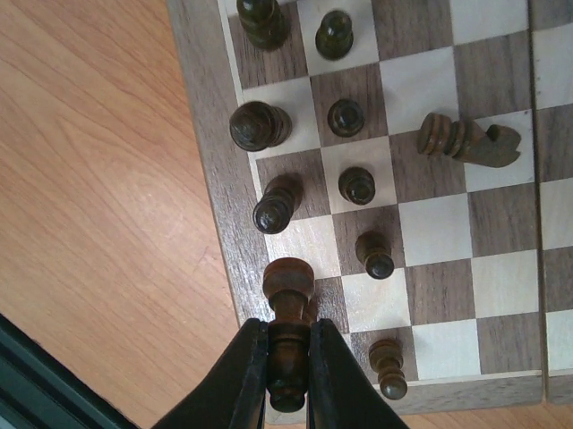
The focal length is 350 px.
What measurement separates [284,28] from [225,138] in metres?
0.05

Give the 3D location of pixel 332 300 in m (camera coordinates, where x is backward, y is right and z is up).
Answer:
(-0.171, 0.023, -0.043)

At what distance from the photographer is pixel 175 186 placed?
0.19 metres

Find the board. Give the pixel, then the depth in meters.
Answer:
(502, 222), 0.154 meters

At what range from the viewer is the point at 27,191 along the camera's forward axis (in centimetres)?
20.1

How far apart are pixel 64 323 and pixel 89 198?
0.09m

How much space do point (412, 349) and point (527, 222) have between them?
0.261 feet

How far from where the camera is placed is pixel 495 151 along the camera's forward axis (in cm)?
13.5

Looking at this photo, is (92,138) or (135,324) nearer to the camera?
(92,138)

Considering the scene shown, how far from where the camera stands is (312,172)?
15.8 cm

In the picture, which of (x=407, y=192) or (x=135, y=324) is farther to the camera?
(x=135, y=324)

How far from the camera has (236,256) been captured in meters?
0.17

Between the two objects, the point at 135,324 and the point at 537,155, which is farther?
the point at 135,324

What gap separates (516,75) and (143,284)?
21.3cm

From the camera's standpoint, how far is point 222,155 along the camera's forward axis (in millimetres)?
161

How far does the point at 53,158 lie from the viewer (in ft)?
0.64

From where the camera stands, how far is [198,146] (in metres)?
0.16

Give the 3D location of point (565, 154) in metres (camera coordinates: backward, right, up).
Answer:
(-0.145, 0.117, 0.025)
